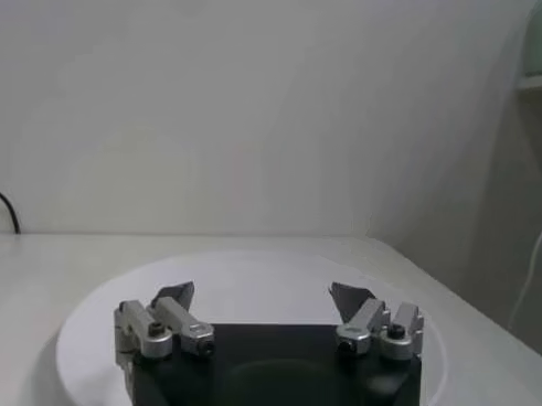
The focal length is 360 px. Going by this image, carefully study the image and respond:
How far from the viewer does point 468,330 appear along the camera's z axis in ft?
1.220

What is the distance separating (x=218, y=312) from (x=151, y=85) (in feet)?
1.253

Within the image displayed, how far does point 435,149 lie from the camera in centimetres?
64.9

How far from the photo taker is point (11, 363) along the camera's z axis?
0.900 feet

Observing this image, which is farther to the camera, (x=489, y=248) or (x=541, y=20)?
(x=489, y=248)

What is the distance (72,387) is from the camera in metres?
0.221

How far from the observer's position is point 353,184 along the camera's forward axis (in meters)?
0.644

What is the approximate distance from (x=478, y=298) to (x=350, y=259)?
1.172 ft

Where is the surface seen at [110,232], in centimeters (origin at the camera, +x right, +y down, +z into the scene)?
(-27.8, 5.0, 60.7)

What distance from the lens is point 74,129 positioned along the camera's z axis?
1.846 ft

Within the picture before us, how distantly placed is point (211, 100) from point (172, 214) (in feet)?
0.662

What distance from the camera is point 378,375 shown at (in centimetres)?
13.2

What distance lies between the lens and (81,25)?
53.2 cm

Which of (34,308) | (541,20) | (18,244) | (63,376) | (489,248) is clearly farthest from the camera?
(489,248)

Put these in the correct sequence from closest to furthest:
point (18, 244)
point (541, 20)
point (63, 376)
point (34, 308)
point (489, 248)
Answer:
point (63, 376), point (34, 308), point (18, 244), point (541, 20), point (489, 248)

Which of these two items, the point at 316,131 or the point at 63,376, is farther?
the point at 316,131

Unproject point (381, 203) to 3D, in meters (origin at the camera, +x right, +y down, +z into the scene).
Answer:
(0.195, 0.001, 0.659)

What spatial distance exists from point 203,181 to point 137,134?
132mm

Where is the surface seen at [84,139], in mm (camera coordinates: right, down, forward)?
(-304, -104, 568)

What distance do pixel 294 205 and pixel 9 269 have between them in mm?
434

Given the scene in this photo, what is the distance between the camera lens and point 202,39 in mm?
557

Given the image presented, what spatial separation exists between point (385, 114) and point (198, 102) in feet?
1.031

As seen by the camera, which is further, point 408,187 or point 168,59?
point 408,187
